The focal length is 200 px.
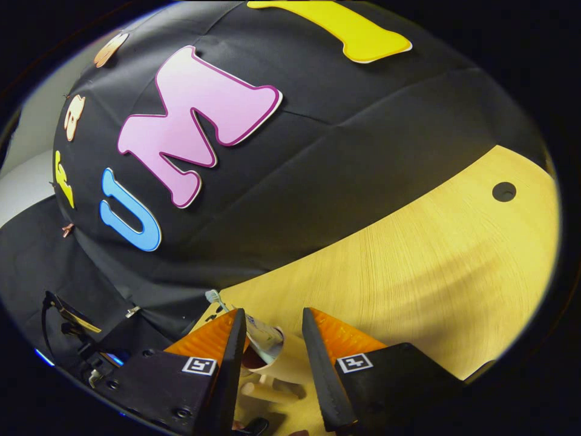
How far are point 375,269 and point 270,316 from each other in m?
0.27

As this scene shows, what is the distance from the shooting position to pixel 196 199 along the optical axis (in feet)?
1.37

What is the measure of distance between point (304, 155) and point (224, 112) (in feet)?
0.57

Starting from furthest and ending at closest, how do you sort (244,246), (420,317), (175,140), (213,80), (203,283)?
(203,283)
(244,246)
(175,140)
(213,80)
(420,317)

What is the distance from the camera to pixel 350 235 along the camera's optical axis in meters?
0.44

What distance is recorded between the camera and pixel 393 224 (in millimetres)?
351

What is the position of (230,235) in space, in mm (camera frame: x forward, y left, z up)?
(484, 155, -52)

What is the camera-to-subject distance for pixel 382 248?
323mm

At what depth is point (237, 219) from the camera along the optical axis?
0.44 meters

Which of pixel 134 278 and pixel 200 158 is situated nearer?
pixel 200 158

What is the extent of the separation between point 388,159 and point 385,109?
0.343ft

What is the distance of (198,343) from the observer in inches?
3.15

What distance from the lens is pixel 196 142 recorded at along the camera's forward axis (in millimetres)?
329

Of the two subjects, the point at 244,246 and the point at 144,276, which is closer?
the point at 244,246

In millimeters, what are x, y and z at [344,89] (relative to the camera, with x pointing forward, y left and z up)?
(244, -96, 237)

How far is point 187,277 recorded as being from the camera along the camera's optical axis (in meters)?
0.68

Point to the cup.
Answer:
[259,361]

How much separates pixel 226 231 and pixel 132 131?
39.7cm

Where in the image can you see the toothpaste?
(262, 335)
